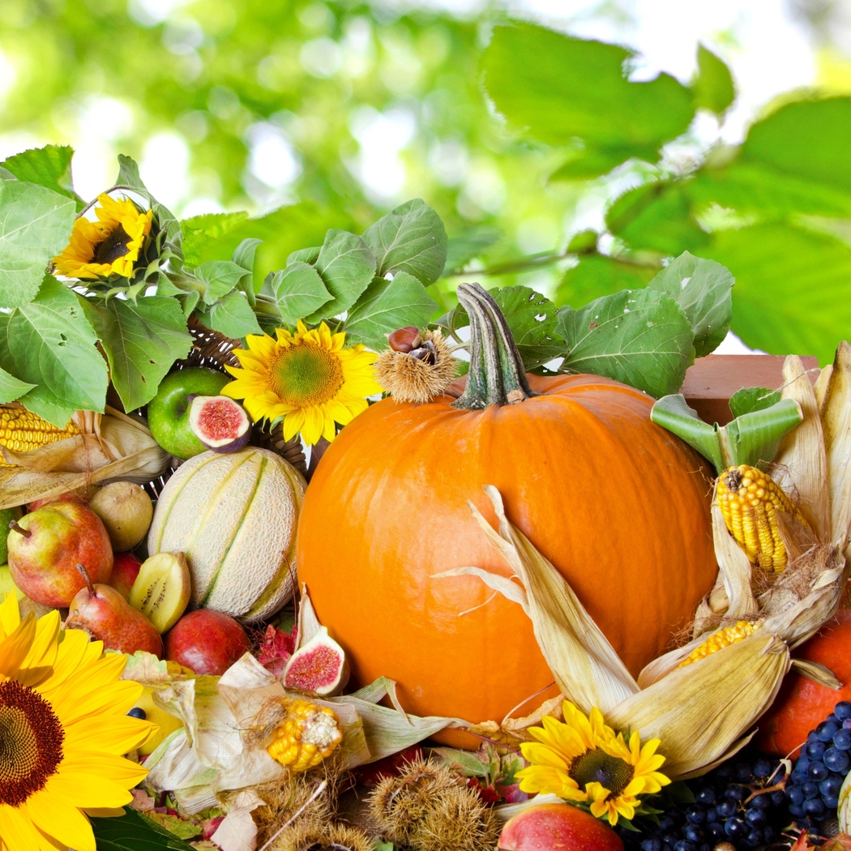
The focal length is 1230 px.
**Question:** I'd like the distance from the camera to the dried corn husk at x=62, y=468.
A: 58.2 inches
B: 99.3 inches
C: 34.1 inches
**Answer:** C

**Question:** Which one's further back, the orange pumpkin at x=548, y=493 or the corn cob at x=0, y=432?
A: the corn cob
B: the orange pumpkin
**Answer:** A

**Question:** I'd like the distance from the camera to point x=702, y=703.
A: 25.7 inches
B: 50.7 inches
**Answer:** A

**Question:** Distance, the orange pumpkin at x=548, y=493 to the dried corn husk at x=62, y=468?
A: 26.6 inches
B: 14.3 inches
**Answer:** B

